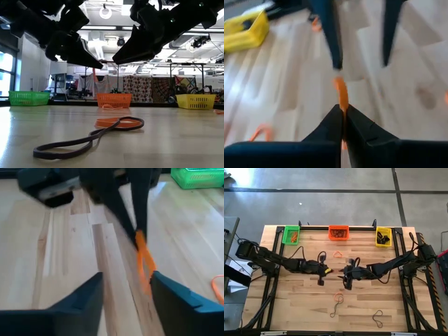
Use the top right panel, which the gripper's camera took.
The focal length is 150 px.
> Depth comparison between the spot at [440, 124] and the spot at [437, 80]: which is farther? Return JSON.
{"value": "spot at [437, 80]"}
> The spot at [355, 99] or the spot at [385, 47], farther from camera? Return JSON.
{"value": "spot at [355, 99]"}
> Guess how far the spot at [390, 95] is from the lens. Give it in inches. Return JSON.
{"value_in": 8.9}
